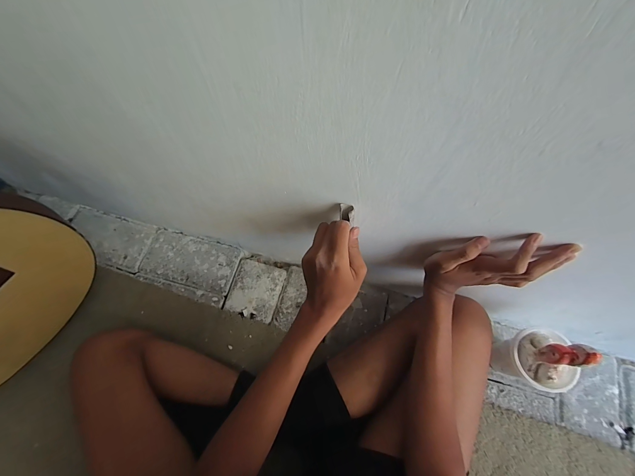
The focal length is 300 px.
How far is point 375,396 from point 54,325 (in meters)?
0.617

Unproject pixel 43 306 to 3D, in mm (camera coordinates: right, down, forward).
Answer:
(-508, 127, 547)

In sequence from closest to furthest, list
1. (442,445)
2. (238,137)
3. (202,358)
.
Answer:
1. (238,137)
2. (442,445)
3. (202,358)

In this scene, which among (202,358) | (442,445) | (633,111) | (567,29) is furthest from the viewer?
(202,358)

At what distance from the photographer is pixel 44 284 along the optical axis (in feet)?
1.743

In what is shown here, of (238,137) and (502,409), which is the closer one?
(238,137)

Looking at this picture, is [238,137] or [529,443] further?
[529,443]

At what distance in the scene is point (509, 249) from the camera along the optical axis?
335 millimetres

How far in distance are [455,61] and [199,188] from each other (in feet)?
1.272

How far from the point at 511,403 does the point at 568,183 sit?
47.5cm

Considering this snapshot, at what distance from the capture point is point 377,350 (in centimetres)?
45.9

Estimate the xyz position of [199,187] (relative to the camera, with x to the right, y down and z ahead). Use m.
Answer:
(-0.183, -0.079, 0.457)

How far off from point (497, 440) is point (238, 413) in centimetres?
45.1

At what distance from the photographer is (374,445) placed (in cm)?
42.1

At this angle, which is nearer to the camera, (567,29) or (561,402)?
(567,29)

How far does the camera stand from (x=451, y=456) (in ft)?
1.197

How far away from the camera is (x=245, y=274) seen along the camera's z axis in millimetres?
638

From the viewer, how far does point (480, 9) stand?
6.24 inches

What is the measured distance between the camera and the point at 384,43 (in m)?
0.189

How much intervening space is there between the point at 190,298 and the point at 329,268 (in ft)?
1.293

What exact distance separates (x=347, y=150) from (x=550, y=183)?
17.5 centimetres

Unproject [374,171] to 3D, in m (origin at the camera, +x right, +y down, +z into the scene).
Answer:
(0.058, -0.068, 0.299)

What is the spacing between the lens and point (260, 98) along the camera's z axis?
0.851ft
